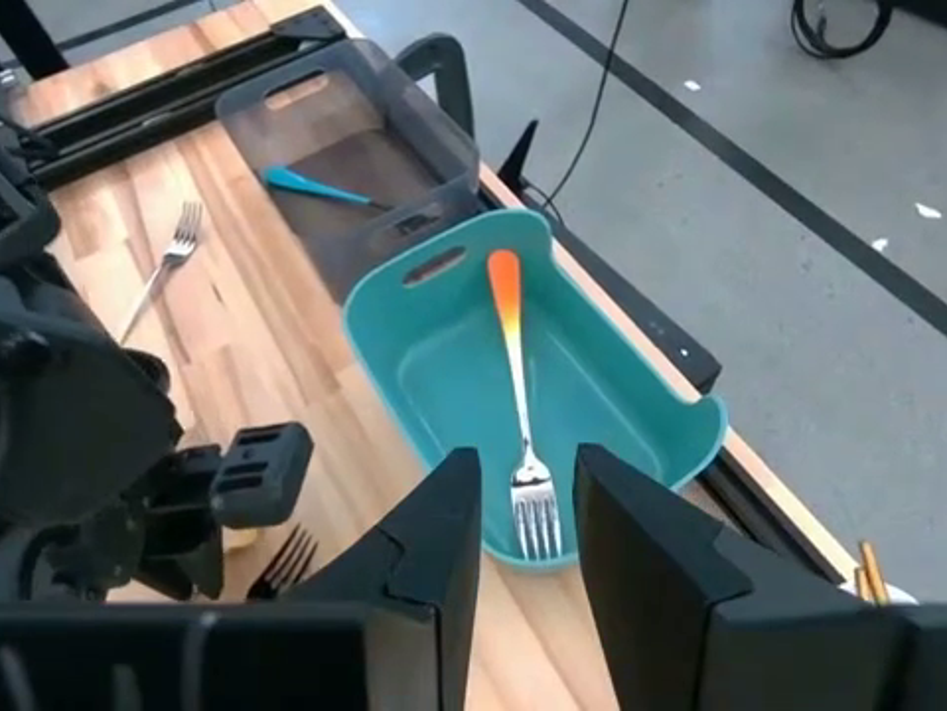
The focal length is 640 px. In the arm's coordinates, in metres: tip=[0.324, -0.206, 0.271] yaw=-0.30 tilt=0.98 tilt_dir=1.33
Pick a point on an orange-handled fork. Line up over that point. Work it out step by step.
Orange-handled fork: at (513, 376)
Where the gripper would land: (543, 696)
Error right in the image: about -0.008 m
Error up in the image: about 0.177 m
Image right, in the arm's axes = (cos(yaw), sin(yaw)) = (cos(-0.30), sin(-0.30)) = (0.955, -0.296)
Image up, in the arm's axes = (-sin(yaw), cos(yaw)) = (0.296, 0.955)
Move = error right * image right + error up * image up = -0.008 * (0.955, -0.296) + 0.177 * (0.296, 0.955) = (0.045, 0.171) m
Goal = tip + move = (0.324, -0.206) + (0.045, 0.171) = (0.369, -0.035) m
Distance to move = sqrt(0.045^2 + 0.171^2) = 0.177 m
Already lined up (within 0.02 m)? 0.177 >= 0.02, so no
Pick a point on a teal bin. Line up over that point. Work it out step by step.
Teal bin: at (438, 376)
Where the gripper would land: (543, 696)
Error right in the image: about -0.058 m
Error up in the image: about 0.195 m
Image right, in the arm's axes = (cos(yaw), sin(yaw)) = (cos(-0.30), sin(-0.30)) = (0.955, -0.296)
Image up, in the arm's axes = (-sin(yaw), cos(yaw)) = (0.296, 0.955)
Move = error right * image right + error up * image up = -0.058 * (0.955, -0.296) + 0.195 * (0.296, 0.955) = (0.002, 0.203) m
Goal = tip + move = (0.324, -0.206) + (0.002, 0.203) = (0.326, -0.003) m
Distance to move = sqrt(0.002^2 + 0.203^2) = 0.203 m
Already lined up (within 0.02 m)? 0.203 >= 0.02, so no
